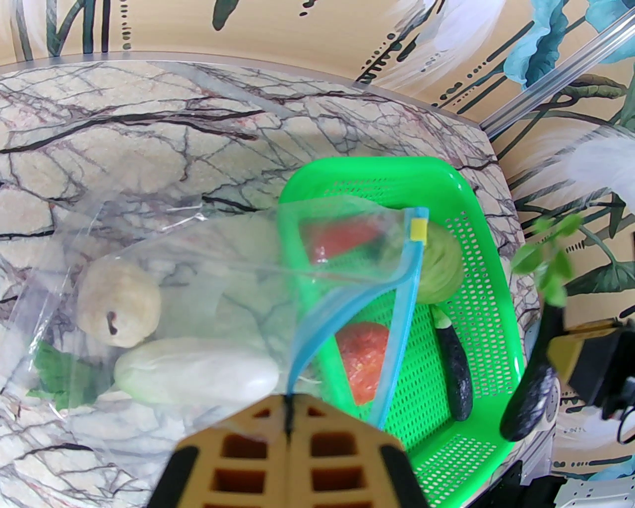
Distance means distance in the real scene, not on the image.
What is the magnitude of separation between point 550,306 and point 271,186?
30.1 centimetres

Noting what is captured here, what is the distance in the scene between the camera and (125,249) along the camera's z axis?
272 millimetres

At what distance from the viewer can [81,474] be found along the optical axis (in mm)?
186

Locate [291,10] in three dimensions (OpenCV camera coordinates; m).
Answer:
(0.004, -0.307, 0.350)

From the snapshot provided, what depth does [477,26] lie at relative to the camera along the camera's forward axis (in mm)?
374

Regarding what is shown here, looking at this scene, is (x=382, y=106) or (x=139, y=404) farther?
(x=382, y=106)

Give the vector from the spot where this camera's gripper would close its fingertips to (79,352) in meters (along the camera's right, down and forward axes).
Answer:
(-0.173, 0.047, 0.136)

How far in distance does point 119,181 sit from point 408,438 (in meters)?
0.422

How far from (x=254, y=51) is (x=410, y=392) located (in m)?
0.496

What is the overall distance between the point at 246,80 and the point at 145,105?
0.139m

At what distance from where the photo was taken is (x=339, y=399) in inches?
8.14

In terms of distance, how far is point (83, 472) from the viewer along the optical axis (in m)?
0.188

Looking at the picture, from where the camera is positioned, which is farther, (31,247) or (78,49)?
(78,49)

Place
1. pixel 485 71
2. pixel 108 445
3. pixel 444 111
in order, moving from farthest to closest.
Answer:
pixel 444 111 > pixel 485 71 > pixel 108 445

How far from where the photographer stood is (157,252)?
0.281 m

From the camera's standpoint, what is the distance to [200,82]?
36.3 centimetres

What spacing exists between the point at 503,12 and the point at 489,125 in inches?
14.53

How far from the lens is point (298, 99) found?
416mm

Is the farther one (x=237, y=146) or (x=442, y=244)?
(x=237, y=146)

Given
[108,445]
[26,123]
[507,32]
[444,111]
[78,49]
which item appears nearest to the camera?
[108,445]

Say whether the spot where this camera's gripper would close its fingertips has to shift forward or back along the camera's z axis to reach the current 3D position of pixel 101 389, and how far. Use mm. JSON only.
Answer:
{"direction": "forward", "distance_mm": 134}

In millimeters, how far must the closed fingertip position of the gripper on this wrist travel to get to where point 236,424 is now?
22

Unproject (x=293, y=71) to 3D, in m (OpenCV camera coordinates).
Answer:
(0.008, -0.251, 0.435)

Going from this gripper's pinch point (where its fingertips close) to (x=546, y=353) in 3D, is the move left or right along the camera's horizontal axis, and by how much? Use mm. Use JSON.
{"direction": "right", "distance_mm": 212}

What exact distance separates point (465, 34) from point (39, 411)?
29.13 inches

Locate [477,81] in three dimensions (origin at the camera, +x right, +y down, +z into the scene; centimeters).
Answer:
(38.3, -32.9, 52.0)

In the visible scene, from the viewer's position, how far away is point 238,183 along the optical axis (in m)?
0.339
